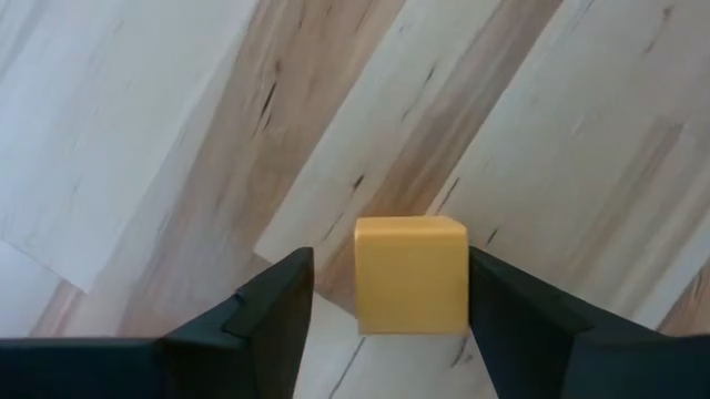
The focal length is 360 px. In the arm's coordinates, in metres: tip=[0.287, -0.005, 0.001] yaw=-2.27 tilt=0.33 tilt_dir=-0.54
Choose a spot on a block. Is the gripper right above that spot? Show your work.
Block: at (411, 248)
Going straight down, the gripper lands at: (390, 265)
Gap right in the image ≈ 0.006 m
Gap up in the image ≈ 0.007 m
Image right, in the arm's axes = (cos(yaw), sin(yaw)) = (cos(-2.27), sin(-2.27)) = (-0.644, -0.765)
Image up, in the arm's axes = (-sin(yaw), cos(yaw)) = (0.765, -0.644)
Move = gap right × image right + gap up × image up = 0.006 × (-0.644, -0.765) + 0.007 × (0.765, -0.644) = (0.001, -0.009) m
Goal = tip + move = (0.287, -0.005) + (0.001, -0.009) = (0.288, -0.014) m
Distance to move = √(0.001² + (-0.009)²) = 0.009 m
Lined up (within 0.02 m)? 0.009 < 0.02, so yes
